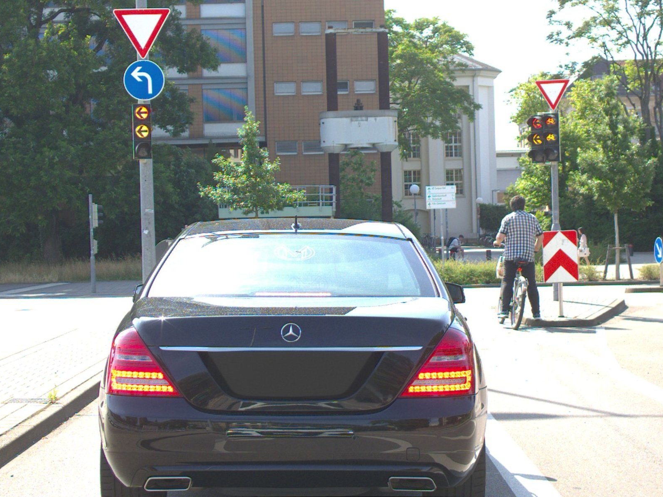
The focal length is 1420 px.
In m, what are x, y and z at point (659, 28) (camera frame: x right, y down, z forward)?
(16.95, -11.29, 73.26)

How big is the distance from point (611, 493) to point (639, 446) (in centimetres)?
174

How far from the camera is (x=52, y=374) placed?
42.7 ft

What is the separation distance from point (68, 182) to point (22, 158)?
6.85ft

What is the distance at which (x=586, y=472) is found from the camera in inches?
342

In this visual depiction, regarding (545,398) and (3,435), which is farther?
(545,398)

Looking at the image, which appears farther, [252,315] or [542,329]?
[542,329]

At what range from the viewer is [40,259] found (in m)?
64.0

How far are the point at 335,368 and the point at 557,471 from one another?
3.18 metres

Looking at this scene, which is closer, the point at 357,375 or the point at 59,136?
the point at 357,375

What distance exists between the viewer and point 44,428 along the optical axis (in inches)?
382

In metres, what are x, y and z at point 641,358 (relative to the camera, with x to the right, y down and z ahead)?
(3.46, 1.23, 15.84)

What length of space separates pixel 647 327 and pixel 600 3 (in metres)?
60.7

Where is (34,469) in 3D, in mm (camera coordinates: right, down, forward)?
(-1819, 1342, 8694)

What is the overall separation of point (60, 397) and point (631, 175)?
36.5 m

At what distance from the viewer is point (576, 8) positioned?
249ft

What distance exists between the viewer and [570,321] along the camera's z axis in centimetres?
2036

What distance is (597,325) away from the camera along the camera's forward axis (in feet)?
66.8

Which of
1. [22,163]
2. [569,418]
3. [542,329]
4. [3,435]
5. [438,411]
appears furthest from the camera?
[22,163]

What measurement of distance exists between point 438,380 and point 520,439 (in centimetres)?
413

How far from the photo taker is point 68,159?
58.2 m

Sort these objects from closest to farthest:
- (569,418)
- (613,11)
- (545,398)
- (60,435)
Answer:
(60,435) < (569,418) < (545,398) < (613,11)

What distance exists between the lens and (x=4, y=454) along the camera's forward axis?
8656 millimetres
